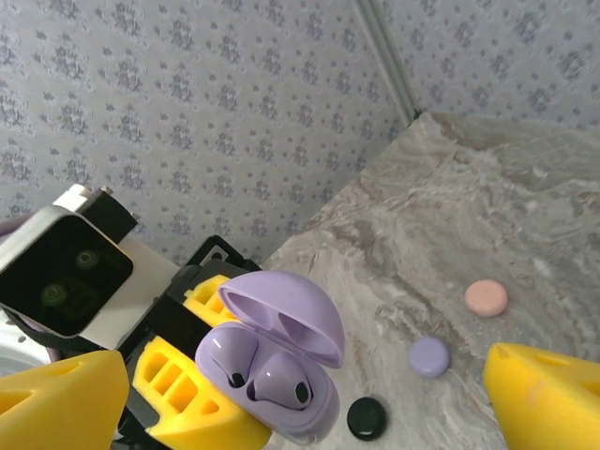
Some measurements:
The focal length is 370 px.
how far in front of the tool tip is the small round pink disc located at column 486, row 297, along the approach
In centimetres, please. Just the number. 30.3
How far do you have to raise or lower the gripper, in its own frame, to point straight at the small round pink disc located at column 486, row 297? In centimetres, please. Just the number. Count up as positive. -20.4
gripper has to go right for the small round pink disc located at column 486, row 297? yes
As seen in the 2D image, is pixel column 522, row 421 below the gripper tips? yes
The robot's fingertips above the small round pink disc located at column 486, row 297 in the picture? no
